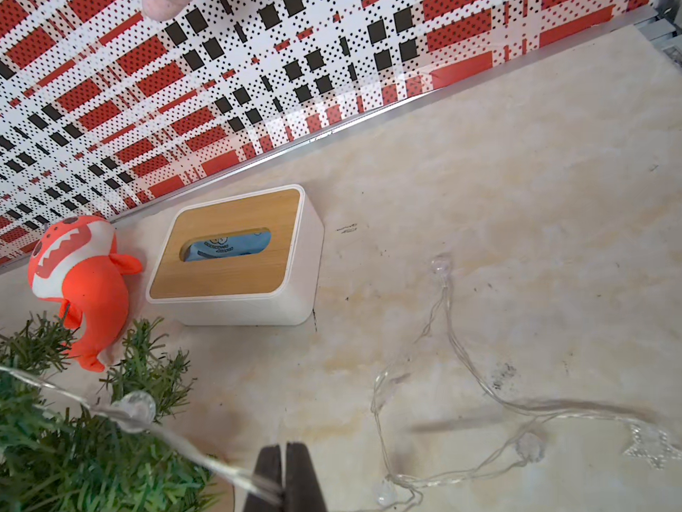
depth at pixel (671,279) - 28.8 centimeters
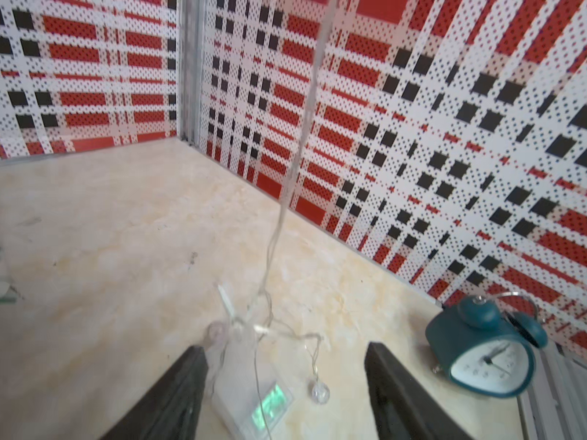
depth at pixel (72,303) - 23.4 centimeters
